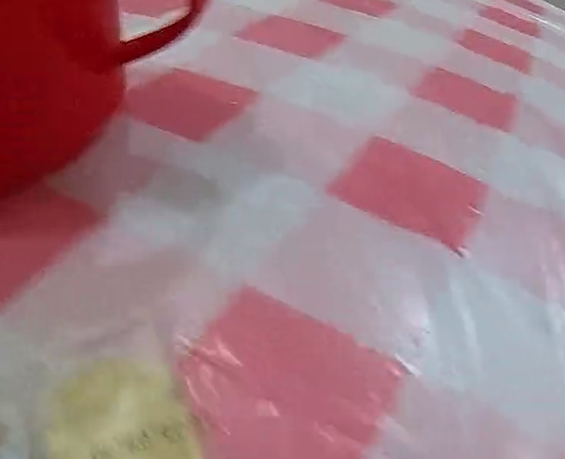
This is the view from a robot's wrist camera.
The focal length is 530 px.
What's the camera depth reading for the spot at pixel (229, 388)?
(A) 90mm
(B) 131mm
B
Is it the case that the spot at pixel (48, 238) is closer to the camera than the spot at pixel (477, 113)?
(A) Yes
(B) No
A
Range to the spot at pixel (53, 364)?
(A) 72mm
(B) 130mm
B
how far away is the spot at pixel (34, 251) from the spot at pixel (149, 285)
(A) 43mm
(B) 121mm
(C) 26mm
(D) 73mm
A
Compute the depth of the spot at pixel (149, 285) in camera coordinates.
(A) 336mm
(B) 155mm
B
